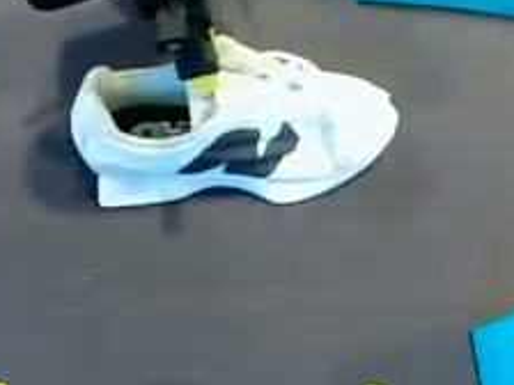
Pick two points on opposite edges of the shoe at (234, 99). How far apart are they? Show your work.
True size ≈ 12.1 cm
Opposite edges: (233, 44), (236, 188)
Size in pixels = √((236 - 233)² + (188 - 44)²) = 144 px
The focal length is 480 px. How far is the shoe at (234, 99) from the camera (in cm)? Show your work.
Depth = focal length × true size / size in pixels = 480 × 12.1 / 144 = 40.3 cm
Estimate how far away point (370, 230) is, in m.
0.421
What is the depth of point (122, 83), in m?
0.371
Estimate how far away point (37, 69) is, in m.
0.478
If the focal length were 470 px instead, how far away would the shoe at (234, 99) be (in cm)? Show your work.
Depth = focal length × true size / size in pixels = 470 × 12.1 / 144 = 39.5 cm
